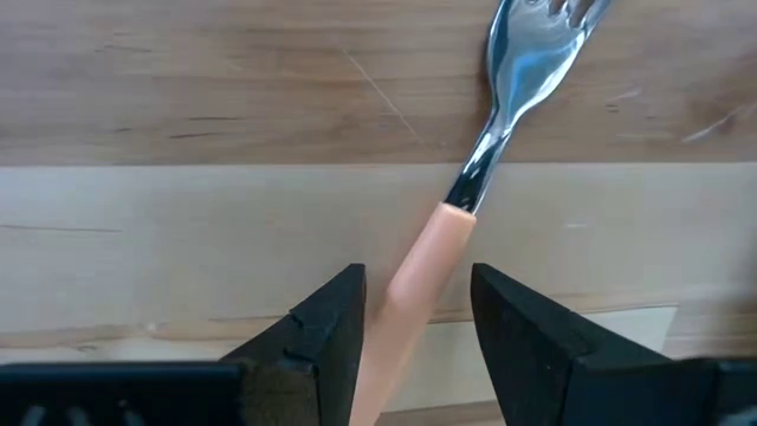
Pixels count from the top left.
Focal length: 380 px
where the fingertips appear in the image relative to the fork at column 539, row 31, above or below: Below.
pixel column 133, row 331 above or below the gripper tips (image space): Below.
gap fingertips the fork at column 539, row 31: 71 millimeters.
